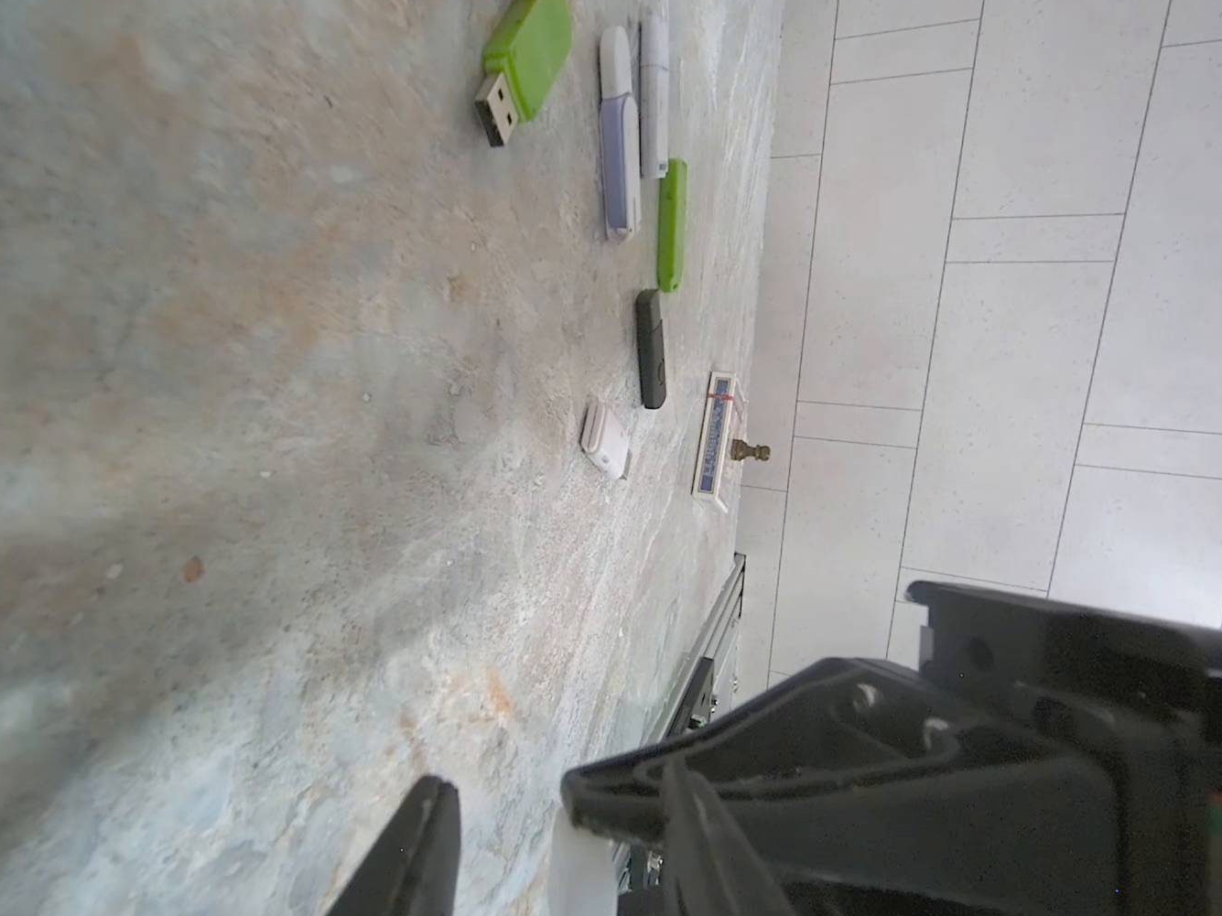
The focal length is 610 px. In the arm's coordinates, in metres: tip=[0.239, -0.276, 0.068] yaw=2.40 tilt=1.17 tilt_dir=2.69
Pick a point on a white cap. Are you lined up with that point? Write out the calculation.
White cap: at (604, 439)
Where the gripper would land if it went straight down: (297, 704)
Offset right in the image ≈ 0.143 m
Offset up in the image ≈ 0.024 m
Image right, in the arm's axes = (cos(yaw), sin(yaw)) = (cos(2.40), sin(2.40)) = (-0.737, 0.675)
Image up, in the arm's axes = (-sin(yaw), cos(yaw)) = (-0.675, -0.737)
Move = offset right × image right + offset up × image up = 0.143 × (-0.737, 0.675) + 0.024 × (-0.675, -0.737) = (-0.122, 0.079) m
Goal = tip + move = (0.239, -0.276) + (-0.122, 0.079) = (0.117, -0.197) m
Length of the move = √((-0.122)² + 0.079²) = 0.145 m
Lined up (within 0.02 m)? 0.145 ≥ 0.02, so no
